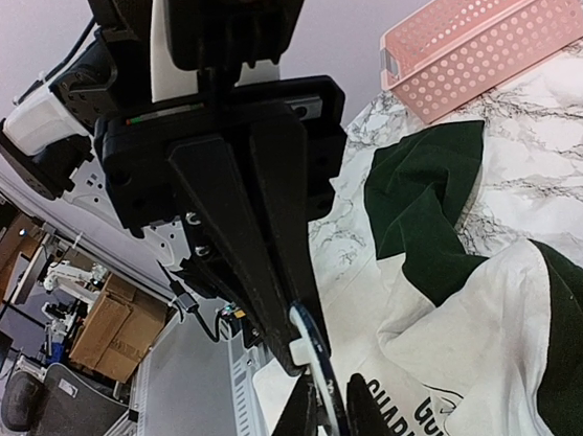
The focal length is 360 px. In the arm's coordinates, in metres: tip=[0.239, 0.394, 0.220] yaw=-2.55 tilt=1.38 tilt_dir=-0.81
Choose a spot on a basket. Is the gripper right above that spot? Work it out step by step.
Basket: at (507, 17)
Where the gripper would land: (483, 431)
Offset right in the image ≈ 0.191 m
Offset up in the image ≈ 0.354 m
Image right, in the arm's axes = (cos(yaw), sin(yaw)) = (cos(-2.55), sin(-2.55)) = (-0.830, -0.558)
Image up, in the arm's axes = (-sin(yaw), cos(yaw)) = (0.558, -0.830)
Move = offset right × image right + offset up × image up = 0.191 × (-0.830, -0.558) + 0.354 × (0.558, -0.830) = (0.039, -0.400) m
Goal = tip + move = (0.239, 0.394) + (0.039, -0.400) = (0.278, -0.006) m
Distance to move = √(0.039² + (-0.400)²) = 0.402 m
Lined up (within 0.02 m)? 0.402 ≥ 0.02, so no
